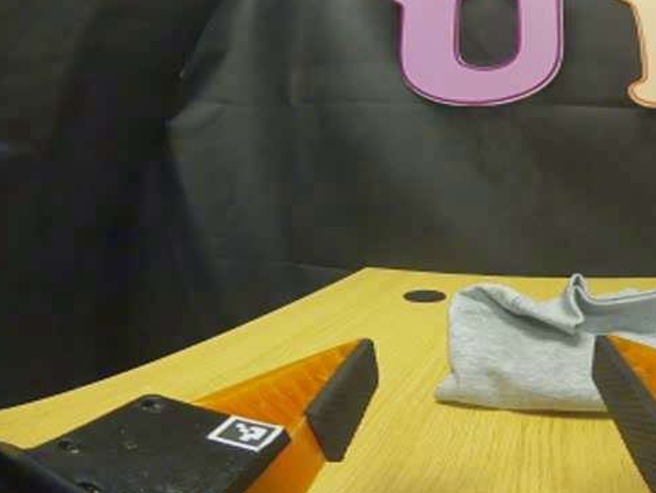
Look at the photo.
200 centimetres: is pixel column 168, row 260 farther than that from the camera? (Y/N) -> N
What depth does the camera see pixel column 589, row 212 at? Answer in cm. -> 57.0 centimetres
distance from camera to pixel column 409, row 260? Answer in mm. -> 735 millimetres
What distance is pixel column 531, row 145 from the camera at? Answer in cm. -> 58.8 centimetres
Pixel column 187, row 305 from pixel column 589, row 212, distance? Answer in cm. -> 76.5 centimetres
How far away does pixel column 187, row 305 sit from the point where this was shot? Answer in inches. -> 33.6 inches
